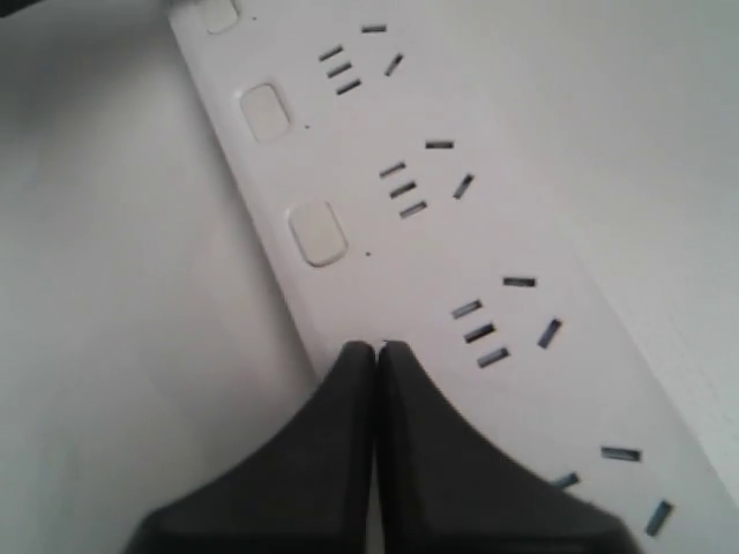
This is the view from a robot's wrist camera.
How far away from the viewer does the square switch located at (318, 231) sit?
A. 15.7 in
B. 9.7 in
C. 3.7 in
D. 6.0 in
D

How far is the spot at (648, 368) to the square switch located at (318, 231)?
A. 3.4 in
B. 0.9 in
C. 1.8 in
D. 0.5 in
A

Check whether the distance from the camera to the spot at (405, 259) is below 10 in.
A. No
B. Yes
B

